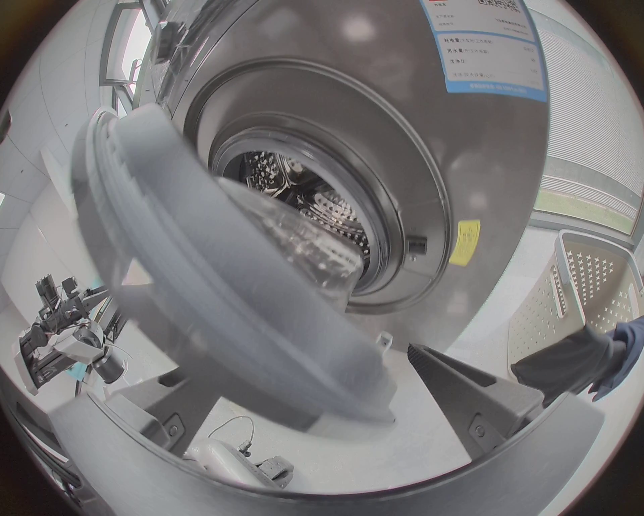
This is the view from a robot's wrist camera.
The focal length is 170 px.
Figure out whether pixel column 206, row 156 or pixel column 476, row 338 is nearer the camera. -> pixel column 206, row 156
How far away from the viewer does pixel column 440, row 166 sit in cm? A rough figure will do. -> around 10 cm
Checking: how far is the steel drum @ column 301, row 194 from my camera right now in cm? A rough figure will do. -> around 60 cm
Which of pixel column 278, row 106 and pixel column 392, row 286 is the camera farther from? -> pixel column 392, row 286
In this picture, how far from the camera is pixel column 303, row 115 in cm? A rough figure will do. -> around 12 cm
Find the distance between pixel column 381, row 183 and the camera. (Unit: cm) A rough figure will do. -> around 14 cm
Report the point-to-point distance between the steel drum @ column 301, row 194 and pixel column 440, row 166. (Unit: cm) A rough figure will do. -> around 55 cm
